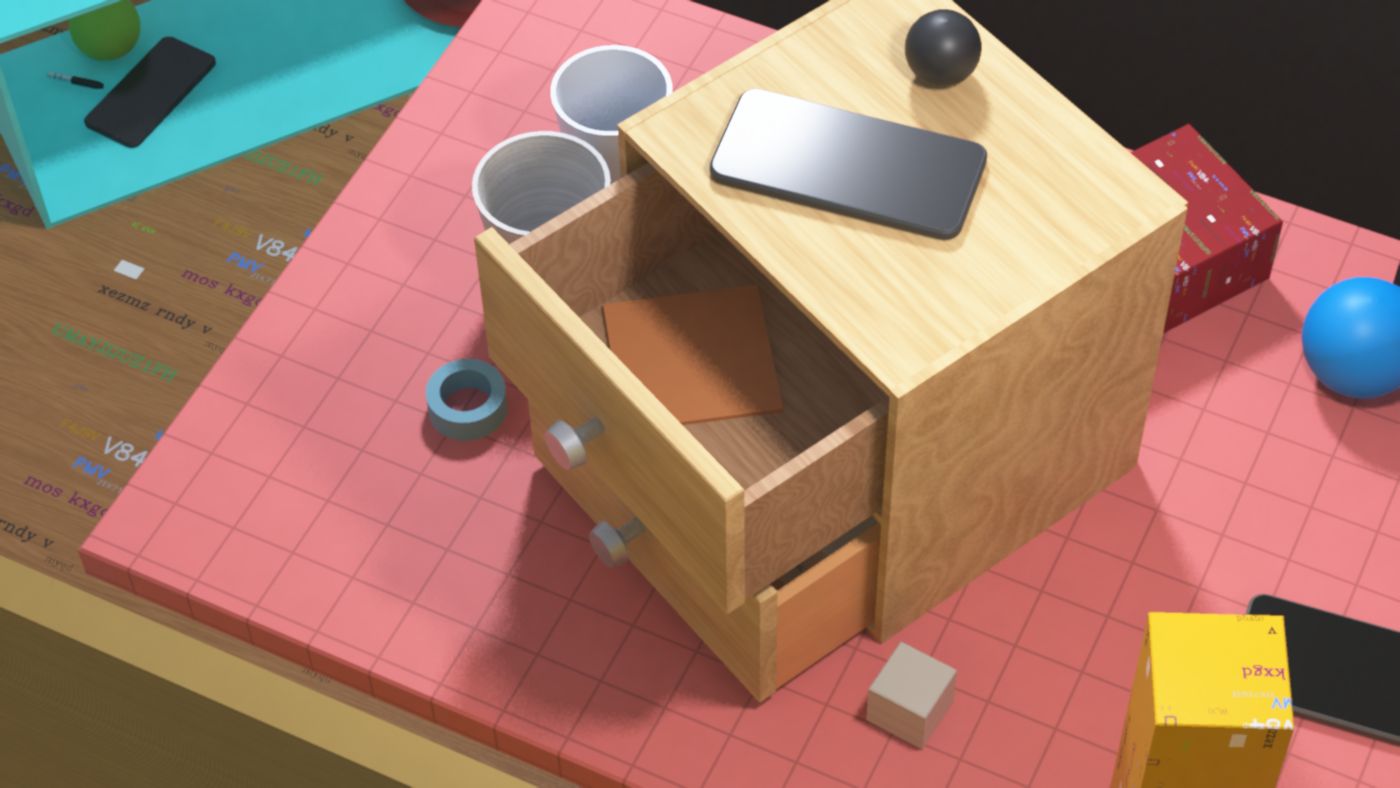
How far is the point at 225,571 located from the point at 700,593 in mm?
295

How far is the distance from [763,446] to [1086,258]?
0.210 meters

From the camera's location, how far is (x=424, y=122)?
1.837 m

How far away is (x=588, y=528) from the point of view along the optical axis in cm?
164.0

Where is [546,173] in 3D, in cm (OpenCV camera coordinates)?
(-9.6, -13.9, 171.3)

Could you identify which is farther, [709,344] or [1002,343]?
[709,344]

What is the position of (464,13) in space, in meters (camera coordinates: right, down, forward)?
(-0.268, -0.433, 3.106)

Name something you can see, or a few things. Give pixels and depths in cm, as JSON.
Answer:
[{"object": "ball", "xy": [943, 47], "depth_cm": 148.8}]

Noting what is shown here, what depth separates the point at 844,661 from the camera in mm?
1582

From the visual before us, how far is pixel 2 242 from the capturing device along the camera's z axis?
9.617ft

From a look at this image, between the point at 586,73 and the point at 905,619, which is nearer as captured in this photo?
the point at 905,619

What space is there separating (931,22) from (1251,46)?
1.921 feet

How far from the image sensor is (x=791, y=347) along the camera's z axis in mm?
1559

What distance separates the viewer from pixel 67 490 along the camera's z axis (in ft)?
8.980

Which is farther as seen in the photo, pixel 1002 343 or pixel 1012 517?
pixel 1012 517

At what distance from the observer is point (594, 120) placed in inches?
69.72

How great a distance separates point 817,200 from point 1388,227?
77.4 cm

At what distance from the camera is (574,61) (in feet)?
5.665
